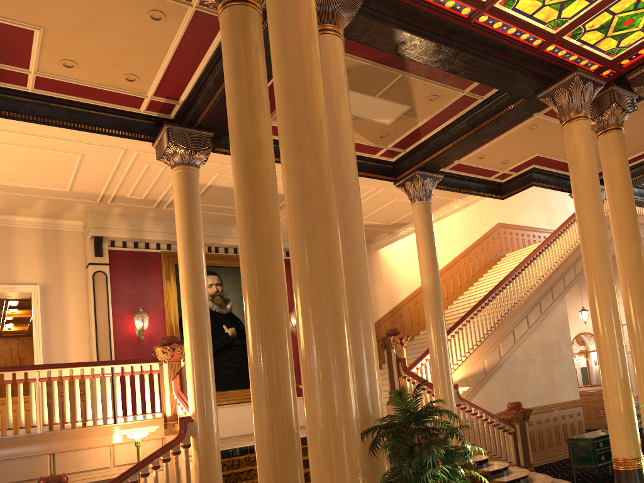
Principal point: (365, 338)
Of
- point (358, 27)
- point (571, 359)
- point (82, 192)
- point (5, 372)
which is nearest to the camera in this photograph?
point (358, 27)

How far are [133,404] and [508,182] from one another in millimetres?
8960

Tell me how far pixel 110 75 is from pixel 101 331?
225 inches

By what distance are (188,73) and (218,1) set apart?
2396 mm

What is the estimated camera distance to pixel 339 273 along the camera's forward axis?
359 cm

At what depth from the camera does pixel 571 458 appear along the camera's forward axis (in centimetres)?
1002

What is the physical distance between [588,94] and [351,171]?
14.0 feet

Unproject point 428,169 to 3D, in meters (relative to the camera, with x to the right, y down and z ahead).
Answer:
(1.08, -3.00, 9.67)

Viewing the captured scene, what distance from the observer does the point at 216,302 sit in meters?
12.4

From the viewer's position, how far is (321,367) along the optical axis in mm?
3446

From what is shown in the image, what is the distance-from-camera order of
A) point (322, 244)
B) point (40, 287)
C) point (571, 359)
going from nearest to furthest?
point (322, 244) → point (40, 287) → point (571, 359)

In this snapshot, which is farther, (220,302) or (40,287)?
(220,302)

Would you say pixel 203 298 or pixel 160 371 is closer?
pixel 203 298

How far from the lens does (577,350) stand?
19.3 metres

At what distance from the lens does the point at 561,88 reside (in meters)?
7.22

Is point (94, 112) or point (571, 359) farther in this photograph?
point (571, 359)

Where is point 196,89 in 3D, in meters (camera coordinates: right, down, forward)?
(-2.18, -3.16, 6.93)

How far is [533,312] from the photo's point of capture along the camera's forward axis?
13.3 m

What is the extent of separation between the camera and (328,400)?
342 centimetres

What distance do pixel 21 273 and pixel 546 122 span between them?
9998 mm

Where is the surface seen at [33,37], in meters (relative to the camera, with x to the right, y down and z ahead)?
(-3.52, -3.16, 5.73)

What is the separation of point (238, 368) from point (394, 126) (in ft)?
21.3

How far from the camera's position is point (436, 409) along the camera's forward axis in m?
3.74
